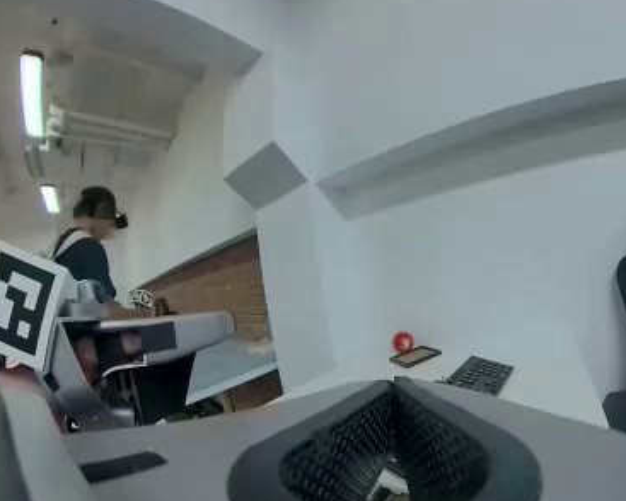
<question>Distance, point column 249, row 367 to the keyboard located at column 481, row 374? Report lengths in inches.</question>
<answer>47.8</answer>
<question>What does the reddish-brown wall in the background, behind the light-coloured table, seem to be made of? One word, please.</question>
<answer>Brick</answer>
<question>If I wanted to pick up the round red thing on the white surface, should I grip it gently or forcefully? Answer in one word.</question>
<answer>Gently</answer>
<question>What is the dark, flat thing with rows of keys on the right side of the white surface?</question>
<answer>A computer keyboard</answer>
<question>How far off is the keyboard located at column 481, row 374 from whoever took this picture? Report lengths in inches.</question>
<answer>20.9</answer>
